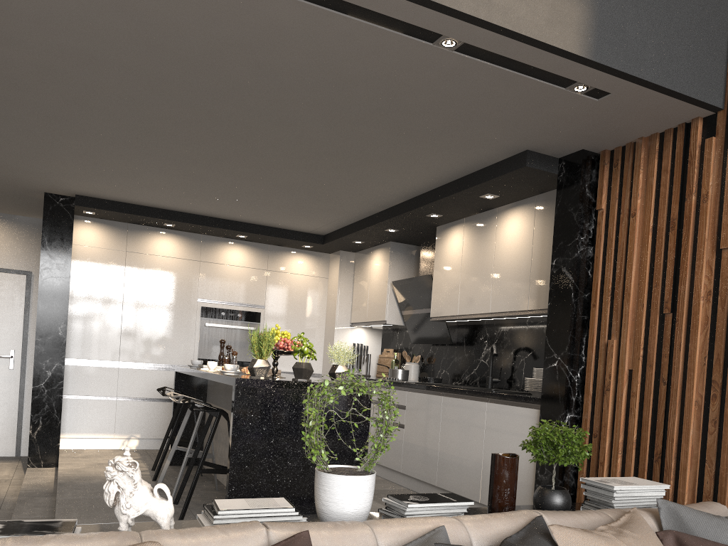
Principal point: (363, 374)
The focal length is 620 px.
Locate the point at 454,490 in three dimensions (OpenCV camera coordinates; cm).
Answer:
(69, 88, 471)

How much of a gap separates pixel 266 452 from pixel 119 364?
3.26 meters

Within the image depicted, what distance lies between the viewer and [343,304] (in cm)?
703

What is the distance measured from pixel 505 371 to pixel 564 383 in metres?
1.48

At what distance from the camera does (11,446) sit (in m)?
6.86

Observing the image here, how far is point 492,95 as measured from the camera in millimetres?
3062

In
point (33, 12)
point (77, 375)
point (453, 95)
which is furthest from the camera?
point (77, 375)

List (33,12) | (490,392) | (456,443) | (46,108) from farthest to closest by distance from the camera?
(456,443), (490,392), (46,108), (33,12)

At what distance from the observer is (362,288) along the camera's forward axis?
22.4 ft

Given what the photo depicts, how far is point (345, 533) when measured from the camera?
5.88ft

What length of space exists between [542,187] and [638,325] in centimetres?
127

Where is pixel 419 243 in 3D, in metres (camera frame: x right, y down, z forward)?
(0.56, -1.33, 6.30)

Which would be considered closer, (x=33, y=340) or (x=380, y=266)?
(x=380, y=266)

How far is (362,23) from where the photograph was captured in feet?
8.20

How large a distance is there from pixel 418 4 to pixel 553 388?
2.28 meters

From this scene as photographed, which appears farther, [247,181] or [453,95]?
[247,181]

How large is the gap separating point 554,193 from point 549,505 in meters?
2.45

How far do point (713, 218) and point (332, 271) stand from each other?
15.2 ft

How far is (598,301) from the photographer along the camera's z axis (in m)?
3.69

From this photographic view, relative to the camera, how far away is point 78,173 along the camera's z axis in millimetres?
4982

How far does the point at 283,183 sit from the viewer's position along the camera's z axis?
4856mm

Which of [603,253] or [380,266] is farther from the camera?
[380,266]

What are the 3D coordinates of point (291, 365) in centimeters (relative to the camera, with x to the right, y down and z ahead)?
(-83, -11, 711)
